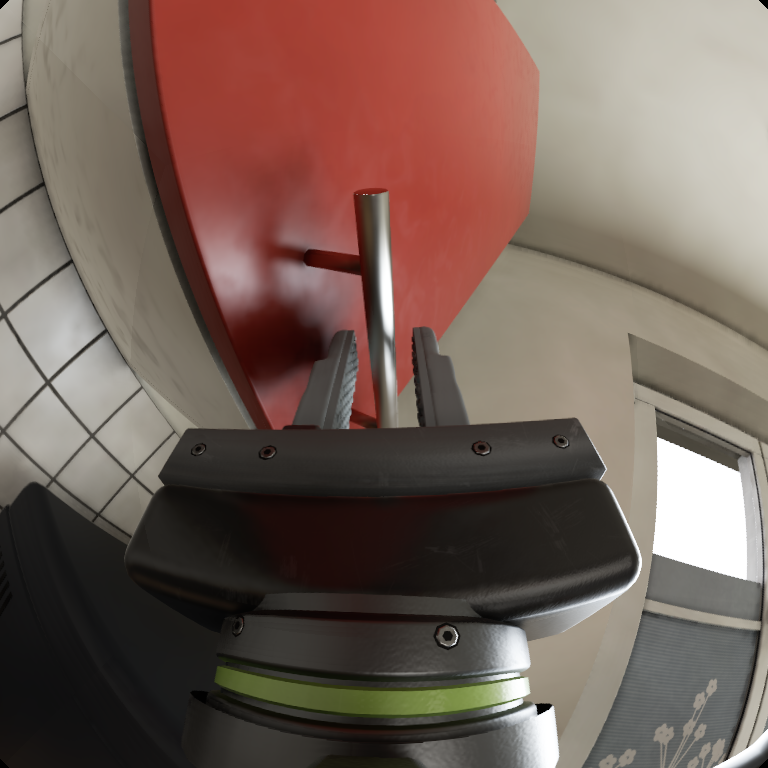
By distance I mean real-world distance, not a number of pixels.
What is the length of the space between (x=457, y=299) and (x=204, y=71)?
0.326 meters

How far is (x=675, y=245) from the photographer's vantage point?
81.2 centimetres

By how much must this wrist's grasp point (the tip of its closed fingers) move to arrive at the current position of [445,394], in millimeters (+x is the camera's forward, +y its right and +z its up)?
(-54, 21, -23)

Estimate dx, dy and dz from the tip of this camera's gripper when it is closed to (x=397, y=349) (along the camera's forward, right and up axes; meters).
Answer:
(0.083, 0.010, 0.007)

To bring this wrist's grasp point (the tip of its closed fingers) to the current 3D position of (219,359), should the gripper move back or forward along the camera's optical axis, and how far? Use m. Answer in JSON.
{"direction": "back", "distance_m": 0.033}

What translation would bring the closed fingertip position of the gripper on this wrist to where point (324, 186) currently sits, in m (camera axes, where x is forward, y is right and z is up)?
(-0.044, -0.026, 0.065)

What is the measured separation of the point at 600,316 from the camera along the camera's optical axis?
0.840 meters

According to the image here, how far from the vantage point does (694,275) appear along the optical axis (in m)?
0.821

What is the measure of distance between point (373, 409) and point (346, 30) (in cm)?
24.0

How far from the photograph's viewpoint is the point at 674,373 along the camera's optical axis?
745mm

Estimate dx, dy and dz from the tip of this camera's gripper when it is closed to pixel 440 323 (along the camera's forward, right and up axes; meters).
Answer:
(0.158, 0.057, 0.042)

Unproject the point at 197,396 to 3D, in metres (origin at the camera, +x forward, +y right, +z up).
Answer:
(0.188, -0.122, -0.008)

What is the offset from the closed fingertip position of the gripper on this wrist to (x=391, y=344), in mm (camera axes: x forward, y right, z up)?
(-26, 3, -3)

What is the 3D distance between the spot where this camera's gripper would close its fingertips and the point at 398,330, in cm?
7.7

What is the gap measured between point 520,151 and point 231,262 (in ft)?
1.912

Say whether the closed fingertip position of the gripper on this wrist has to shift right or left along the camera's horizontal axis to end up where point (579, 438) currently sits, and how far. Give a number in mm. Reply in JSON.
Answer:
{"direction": "right", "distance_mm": 49}

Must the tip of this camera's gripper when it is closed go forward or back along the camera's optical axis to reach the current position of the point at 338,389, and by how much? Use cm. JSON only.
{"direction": "back", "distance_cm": 4.7}

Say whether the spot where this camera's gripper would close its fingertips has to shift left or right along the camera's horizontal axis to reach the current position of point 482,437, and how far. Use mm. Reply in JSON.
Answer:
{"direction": "right", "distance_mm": 23}

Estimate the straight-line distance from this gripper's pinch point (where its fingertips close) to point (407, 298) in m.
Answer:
0.083

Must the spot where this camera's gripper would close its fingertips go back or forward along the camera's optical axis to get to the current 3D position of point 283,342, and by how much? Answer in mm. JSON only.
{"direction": "back", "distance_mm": 28}
